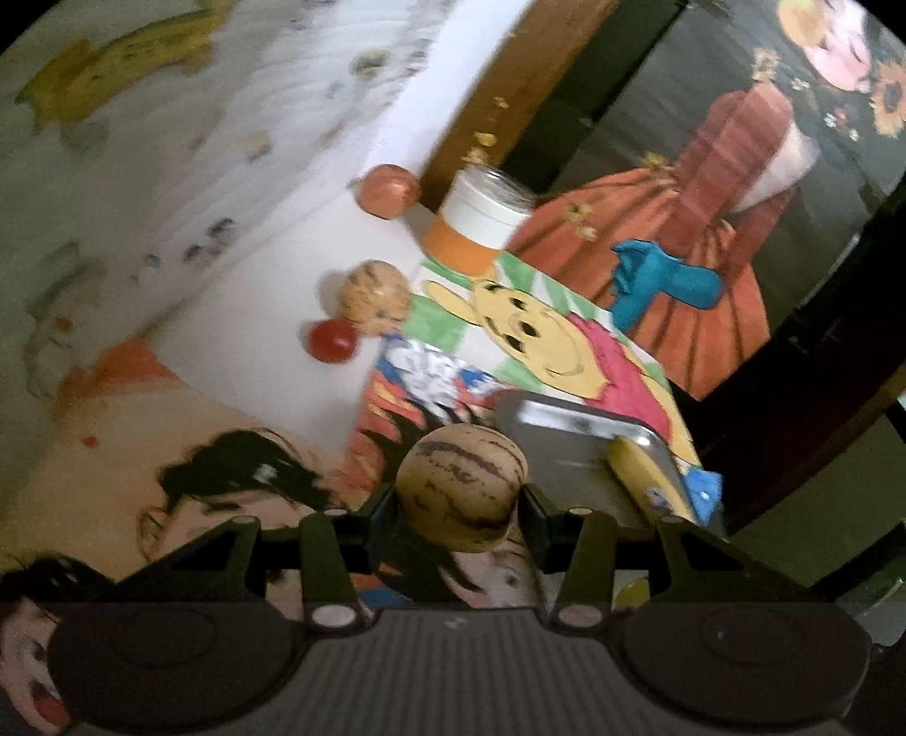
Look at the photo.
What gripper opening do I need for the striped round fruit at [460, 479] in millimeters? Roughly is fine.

~42 millimetres

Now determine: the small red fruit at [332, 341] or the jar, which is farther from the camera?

the jar

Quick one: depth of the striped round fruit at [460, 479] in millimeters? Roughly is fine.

~136 millimetres

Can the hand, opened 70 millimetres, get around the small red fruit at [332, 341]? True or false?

true

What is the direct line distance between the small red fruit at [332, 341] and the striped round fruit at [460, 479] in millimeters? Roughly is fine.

~145 millimetres

